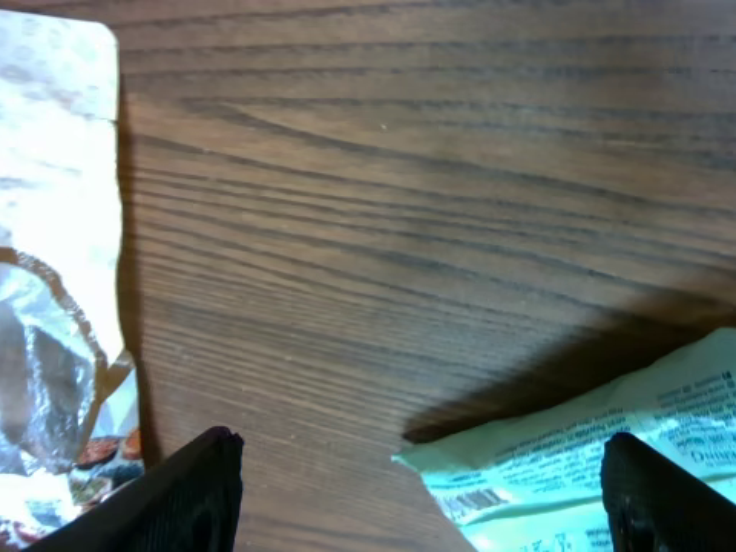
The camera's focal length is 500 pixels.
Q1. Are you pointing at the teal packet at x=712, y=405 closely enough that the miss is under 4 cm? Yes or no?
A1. No

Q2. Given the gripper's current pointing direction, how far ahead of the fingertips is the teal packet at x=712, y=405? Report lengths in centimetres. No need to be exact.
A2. 2 cm

